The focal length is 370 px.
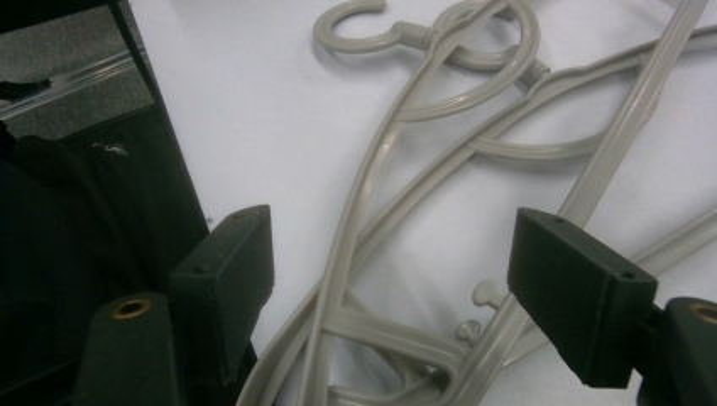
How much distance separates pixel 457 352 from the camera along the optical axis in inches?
5.51

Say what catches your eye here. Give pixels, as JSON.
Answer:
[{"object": "crossed hanger bars", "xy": [398, 195]}]

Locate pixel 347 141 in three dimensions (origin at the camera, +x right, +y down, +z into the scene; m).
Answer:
(-0.006, -0.034, 0.203)

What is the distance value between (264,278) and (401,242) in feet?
0.31

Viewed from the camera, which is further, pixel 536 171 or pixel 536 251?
pixel 536 171

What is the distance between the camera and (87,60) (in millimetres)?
1231

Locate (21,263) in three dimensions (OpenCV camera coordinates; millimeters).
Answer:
(-213, 38, 231)

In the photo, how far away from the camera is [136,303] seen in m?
0.07

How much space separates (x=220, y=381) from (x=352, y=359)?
9.3 cm

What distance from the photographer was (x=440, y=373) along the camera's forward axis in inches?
5.47

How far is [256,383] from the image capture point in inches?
5.55

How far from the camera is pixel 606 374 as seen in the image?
0.07 metres

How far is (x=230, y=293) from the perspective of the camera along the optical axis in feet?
0.23

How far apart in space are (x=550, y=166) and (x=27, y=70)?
5.399 ft

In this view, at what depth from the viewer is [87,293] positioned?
0.23 meters

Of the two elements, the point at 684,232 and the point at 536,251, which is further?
the point at 684,232

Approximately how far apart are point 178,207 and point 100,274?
65 millimetres

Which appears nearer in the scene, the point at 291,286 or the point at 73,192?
the point at 291,286
